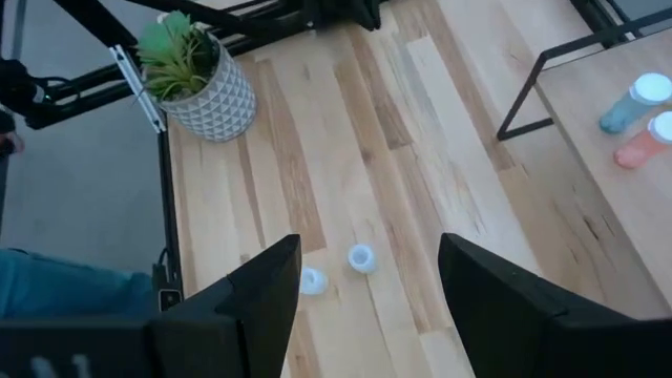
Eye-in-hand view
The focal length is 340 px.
How far back from the lens is the white bottle @ (x=360, y=255)?
Answer:
445 mm
